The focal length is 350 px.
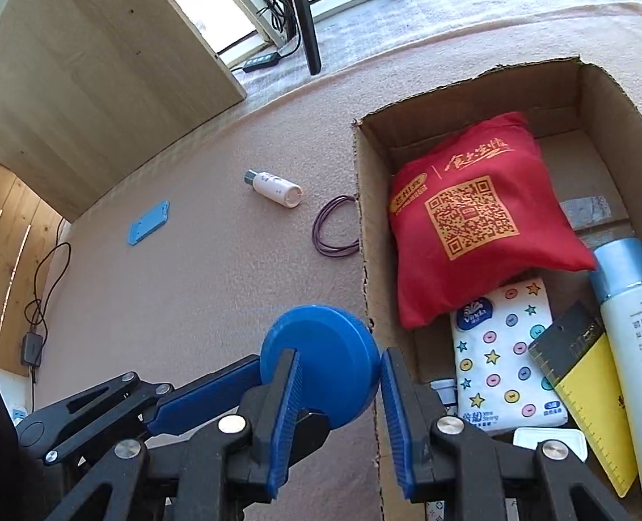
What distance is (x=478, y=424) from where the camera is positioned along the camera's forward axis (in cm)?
13.5

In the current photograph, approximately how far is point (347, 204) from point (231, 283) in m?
0.123

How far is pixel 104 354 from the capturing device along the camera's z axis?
381 millimetres

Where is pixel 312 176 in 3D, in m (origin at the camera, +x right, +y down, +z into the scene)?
(-0.008, -0.074, 0.304)

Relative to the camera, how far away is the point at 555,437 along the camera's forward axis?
112mm

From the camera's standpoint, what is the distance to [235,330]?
0.916 ft

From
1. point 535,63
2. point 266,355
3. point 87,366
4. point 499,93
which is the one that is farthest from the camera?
point 87,366

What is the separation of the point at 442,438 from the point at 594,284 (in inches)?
5.36

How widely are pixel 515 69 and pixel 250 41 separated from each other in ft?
1.538

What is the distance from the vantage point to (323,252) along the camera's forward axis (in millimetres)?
263

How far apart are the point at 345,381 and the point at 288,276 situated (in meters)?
0.159

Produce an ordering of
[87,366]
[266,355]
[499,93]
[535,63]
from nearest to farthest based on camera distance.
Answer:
1. [266,355]
2. [535,63]
3. [499,93]
4. [87,366]

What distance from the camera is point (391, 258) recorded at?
19.3cm

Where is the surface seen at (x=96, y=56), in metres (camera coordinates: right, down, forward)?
(-0.326, -0.293, 0.361)

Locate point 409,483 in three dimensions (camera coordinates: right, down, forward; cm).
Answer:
(1.8, 4.8, 6.2)

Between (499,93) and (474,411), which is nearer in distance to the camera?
(474,411)

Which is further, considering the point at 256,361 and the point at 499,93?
the point at 499,93

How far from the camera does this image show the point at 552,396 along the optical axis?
123 mm

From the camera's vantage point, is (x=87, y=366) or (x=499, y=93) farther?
(x=87, y=366)

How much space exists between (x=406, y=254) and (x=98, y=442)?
16.8cm

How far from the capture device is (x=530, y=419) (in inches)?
4.83

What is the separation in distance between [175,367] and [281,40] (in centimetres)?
46.4

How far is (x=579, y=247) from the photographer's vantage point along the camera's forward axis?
0.441 ft
